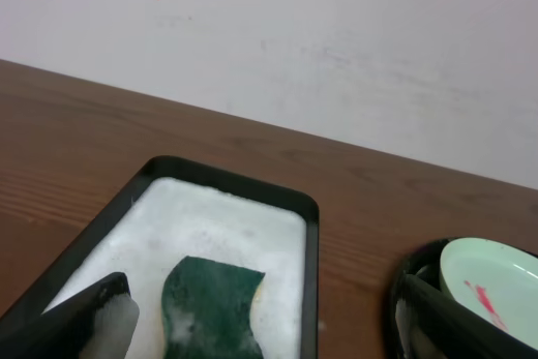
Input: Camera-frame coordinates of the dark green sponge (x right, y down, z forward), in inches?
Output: (-1.5, 3.4, 9.7)
